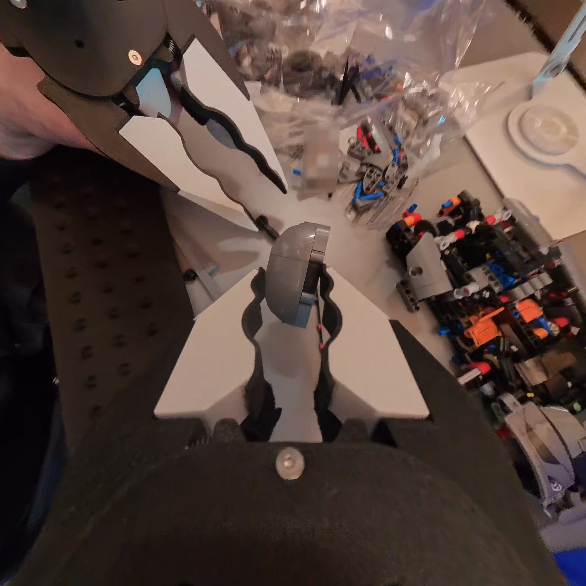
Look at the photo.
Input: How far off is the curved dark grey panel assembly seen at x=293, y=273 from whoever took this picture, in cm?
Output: Close to 14.3 cm.
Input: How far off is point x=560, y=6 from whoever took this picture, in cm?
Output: Close to 33.6 cm.
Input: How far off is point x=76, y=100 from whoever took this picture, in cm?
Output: Close to 12.7 cm.
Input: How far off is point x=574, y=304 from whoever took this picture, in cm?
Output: Close to 18.9 cm.
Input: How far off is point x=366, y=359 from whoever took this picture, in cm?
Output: Close to 7.7 cm.
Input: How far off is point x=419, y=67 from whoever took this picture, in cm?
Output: Close to 25.4 cm.
